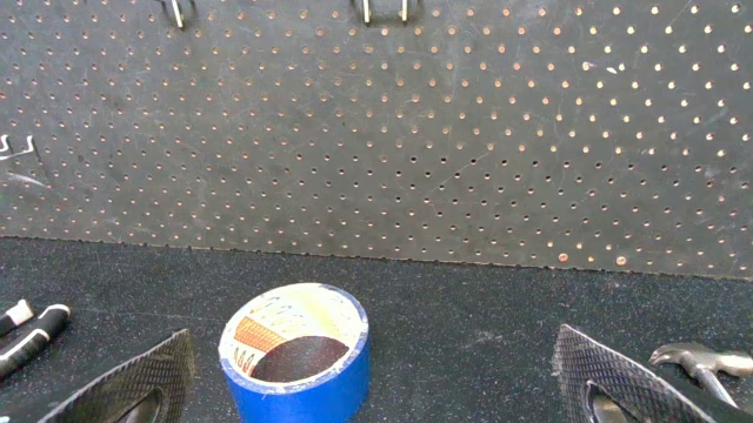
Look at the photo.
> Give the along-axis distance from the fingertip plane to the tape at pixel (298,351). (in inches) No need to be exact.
around 5 in
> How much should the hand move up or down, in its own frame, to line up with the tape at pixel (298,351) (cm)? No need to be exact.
down by 15 cm
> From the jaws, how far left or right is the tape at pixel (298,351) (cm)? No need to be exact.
left by 6 cm
